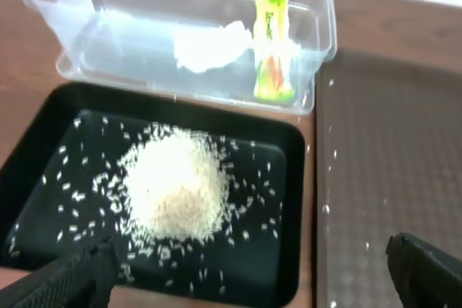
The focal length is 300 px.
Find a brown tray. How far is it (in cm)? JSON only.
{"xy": [428, 175], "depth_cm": 36.8}
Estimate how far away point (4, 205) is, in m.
0.26
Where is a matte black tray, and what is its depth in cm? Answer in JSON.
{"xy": [15, 223], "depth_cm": 27.1}
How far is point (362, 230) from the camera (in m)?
0.32
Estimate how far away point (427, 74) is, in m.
0.47
